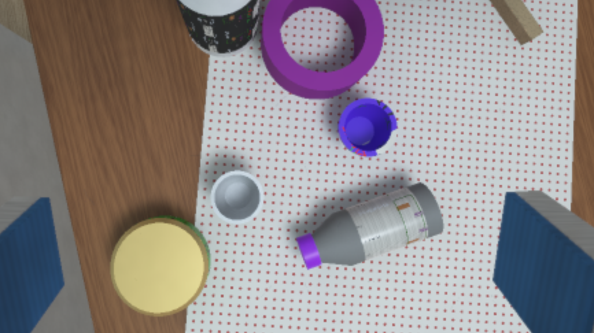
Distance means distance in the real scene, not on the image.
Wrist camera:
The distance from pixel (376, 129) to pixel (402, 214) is 8.8 centimetres.
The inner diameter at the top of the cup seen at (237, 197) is 3.9 centimetres.
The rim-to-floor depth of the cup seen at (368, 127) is 3.2 centimetres.
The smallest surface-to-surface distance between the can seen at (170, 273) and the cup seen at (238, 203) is 2.6 centimetres.
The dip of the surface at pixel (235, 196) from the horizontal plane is 1°.
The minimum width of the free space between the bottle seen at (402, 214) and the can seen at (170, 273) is 8.0 centimetres.
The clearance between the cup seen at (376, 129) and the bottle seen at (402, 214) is 3.7 centimetres.
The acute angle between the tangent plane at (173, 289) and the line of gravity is 90°.
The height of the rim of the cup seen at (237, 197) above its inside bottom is 4.2 centimetres.
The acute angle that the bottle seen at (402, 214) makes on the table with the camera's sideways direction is 19°.
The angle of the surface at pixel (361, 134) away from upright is 89°.
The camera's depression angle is 84°.
